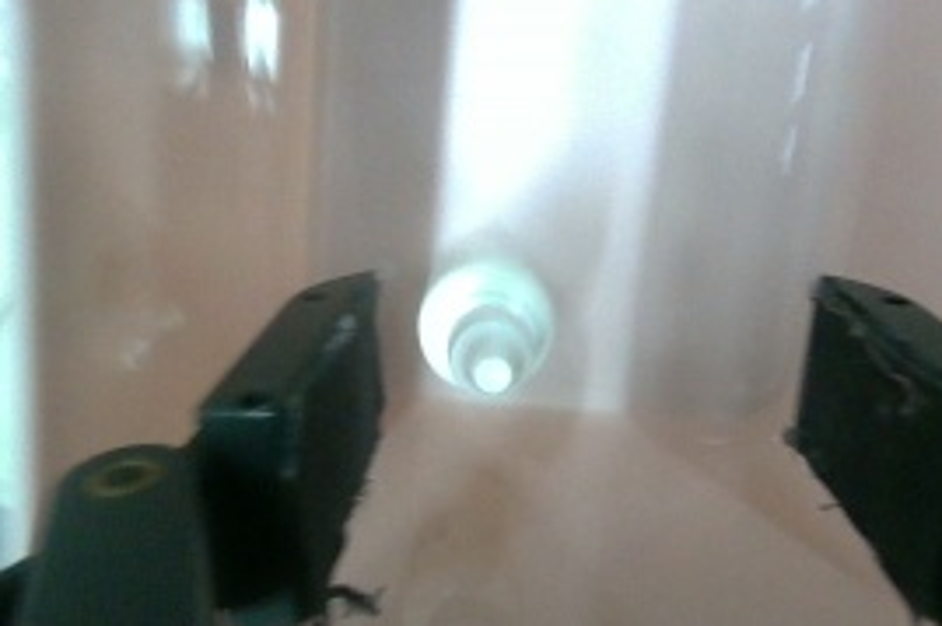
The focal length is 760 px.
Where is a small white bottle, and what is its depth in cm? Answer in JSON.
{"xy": [485, 309], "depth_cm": 20.3}
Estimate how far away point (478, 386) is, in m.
0.205
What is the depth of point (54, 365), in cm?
21.5
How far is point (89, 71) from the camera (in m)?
0.197
